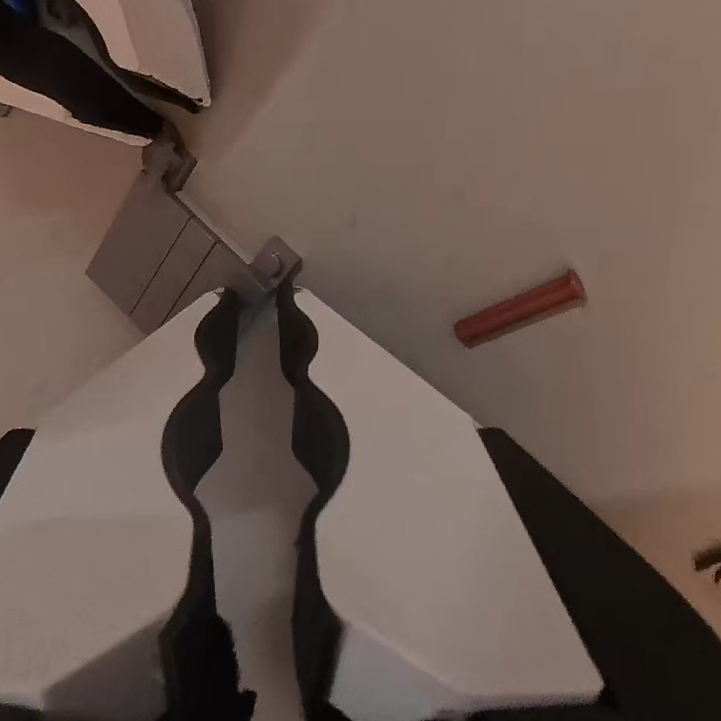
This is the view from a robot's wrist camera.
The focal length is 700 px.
From the look of it, pixel (682, 333) is 13 centimeters from the camera.
Straight-line distance, pixel (682, 333) to pixel (587, 539): 6 centimeters.
Along the camera's viewing axis, pixel (587, 539) is 8 centimeters out.
Seen from the camera, pixel (115, 137) lies at a depth of 14 centimeters.
Measured from the camera, pixel (673, 237) is 13 centimeters away.
From the lens, pixel (322, 519) is about 8 centimeters away.
The camera sees pixel (217, 59) at a depth of 14 centimeters.
